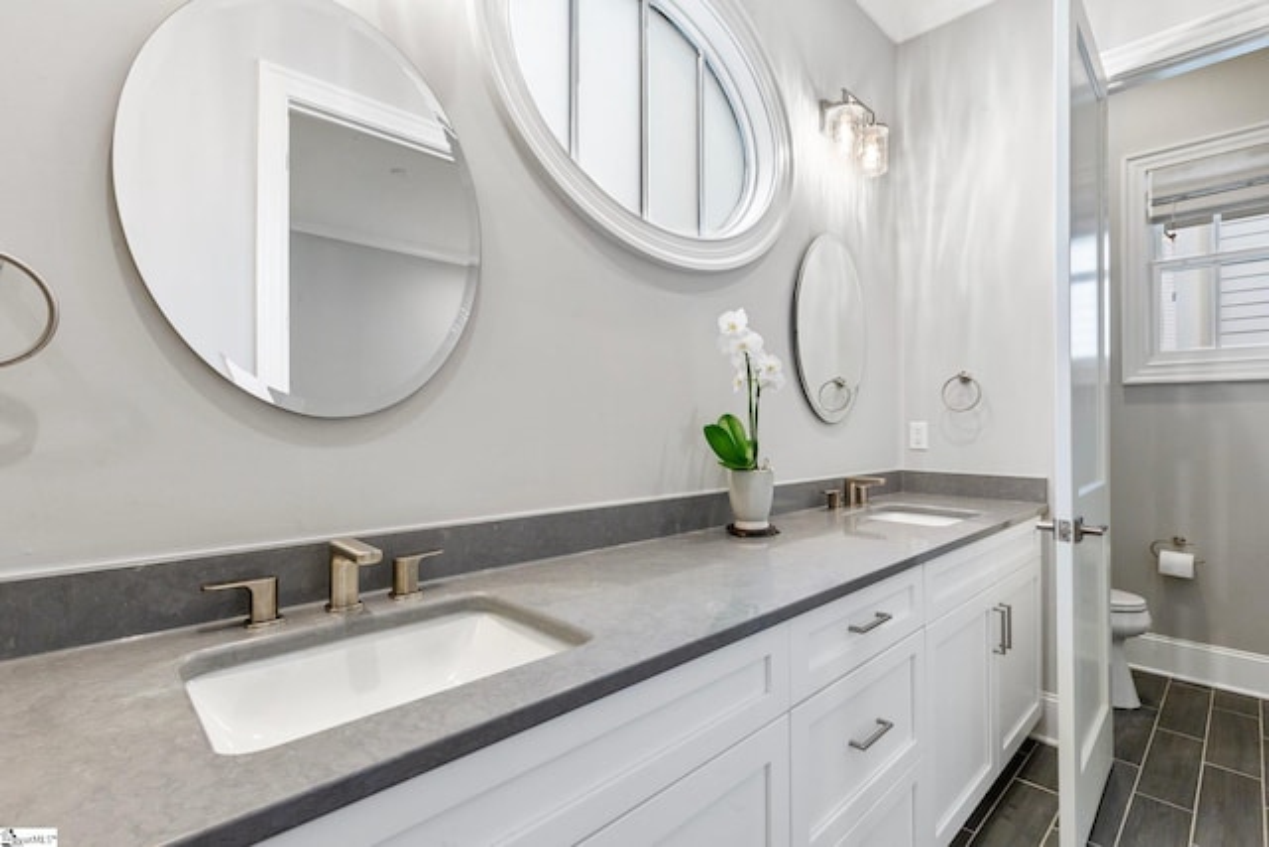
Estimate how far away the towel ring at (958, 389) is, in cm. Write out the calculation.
Endpoints: (939, 391), (982, 391)
True size ≈ 17.5 cm
Size in pixels = 982 − 939 = 43 px
Focal length ≈ 590 px
Depth = focal length × true size ÷ size in pixels = 590 × 17.5 ÷ 43 = 240.1 cm
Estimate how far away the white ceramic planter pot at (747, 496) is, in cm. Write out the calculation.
Endpoints: (751, 469), (751, 532)
True size ≈ 16.6 cm
Size in pixels = 532 − 469 = 63 px
Depth = focal length × true size ÷ size in pixels = 590 × 16.6 ÷ 63 = 155.5 cm
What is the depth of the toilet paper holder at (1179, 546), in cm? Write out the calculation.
Endpoints: (1149, 550), (1198, 551)
True size ≈ 22.6 cm
Size in pixels = √((1198 − 1149)² + (551 − 550)²) = 49 px
Depth = focal length × true size ÷ size in pixels = 590 × 22.6 ÷ 49 = 272.1 cm
